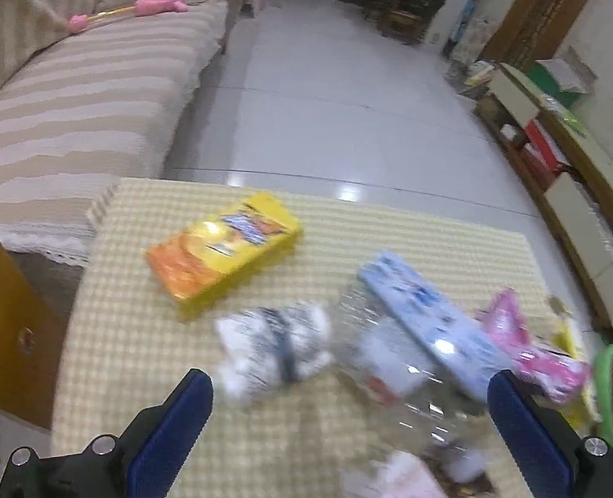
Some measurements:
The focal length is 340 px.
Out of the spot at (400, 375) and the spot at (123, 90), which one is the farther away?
the spot at (123, 90)
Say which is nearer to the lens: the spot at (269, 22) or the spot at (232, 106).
the spot at (232, 106)
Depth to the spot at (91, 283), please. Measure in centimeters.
25.0 centimetres
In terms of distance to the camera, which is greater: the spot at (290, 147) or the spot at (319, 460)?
the spot at (290, 147)
